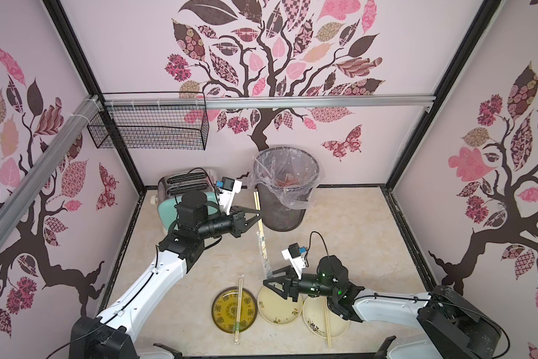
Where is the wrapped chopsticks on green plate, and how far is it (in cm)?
(240, 293), 88.4 cm
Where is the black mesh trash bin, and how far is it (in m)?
(286, 177), 1.094 m
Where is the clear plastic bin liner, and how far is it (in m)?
(291, 174), 1.070 m
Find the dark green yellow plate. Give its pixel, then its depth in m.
(225, 304), 0.883 m
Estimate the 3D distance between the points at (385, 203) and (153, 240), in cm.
101.0
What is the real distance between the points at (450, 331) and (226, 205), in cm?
50.6
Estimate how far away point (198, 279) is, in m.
0.944
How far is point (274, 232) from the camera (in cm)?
107.7
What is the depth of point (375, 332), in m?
0.829
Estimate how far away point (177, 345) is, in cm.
80.7
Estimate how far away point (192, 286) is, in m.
0.928
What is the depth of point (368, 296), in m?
0.614
